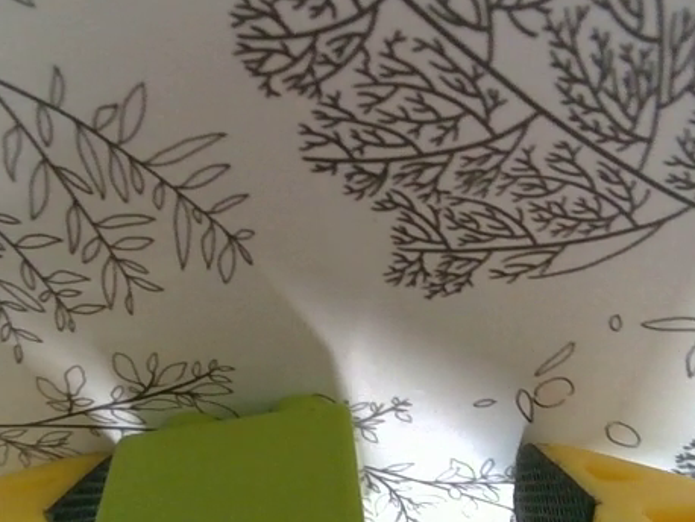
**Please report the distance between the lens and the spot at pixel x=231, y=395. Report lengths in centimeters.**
Around 8.2 cm

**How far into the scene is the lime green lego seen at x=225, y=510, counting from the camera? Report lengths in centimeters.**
Around 7.2 cm

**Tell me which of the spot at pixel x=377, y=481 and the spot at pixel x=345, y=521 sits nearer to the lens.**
The spot at pixel x=345, y=521

